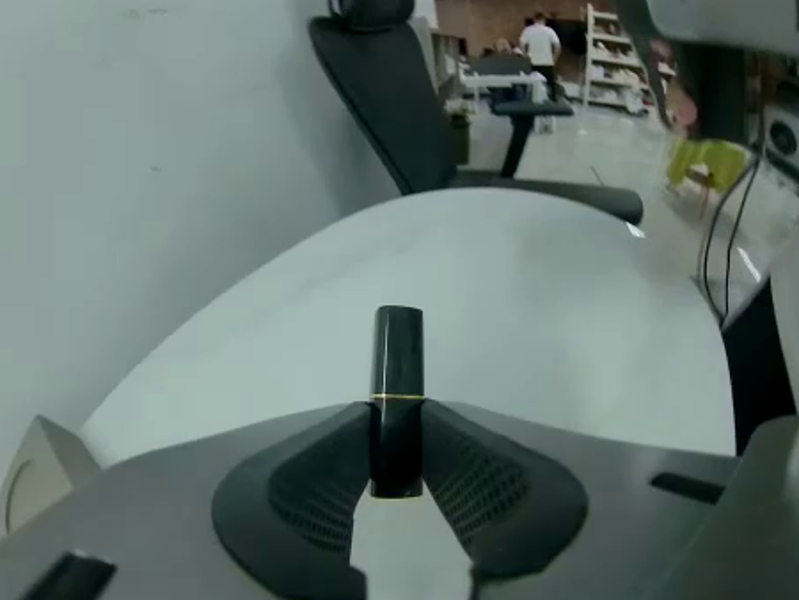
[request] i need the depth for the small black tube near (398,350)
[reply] approx. 11.0 centimeters
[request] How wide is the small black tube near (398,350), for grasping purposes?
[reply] approx. 2.0 centimeters
